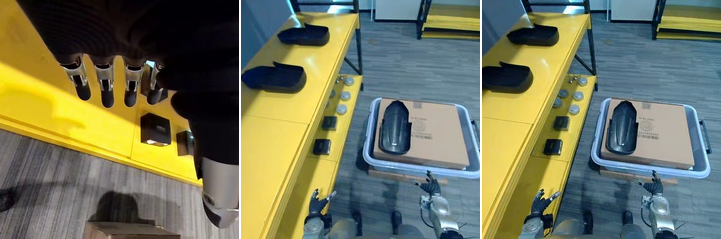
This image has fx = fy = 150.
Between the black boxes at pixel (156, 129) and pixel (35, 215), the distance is 0.50 meters.
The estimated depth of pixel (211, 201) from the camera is 0.11 meters.
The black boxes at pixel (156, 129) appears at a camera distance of 0.60 meters.
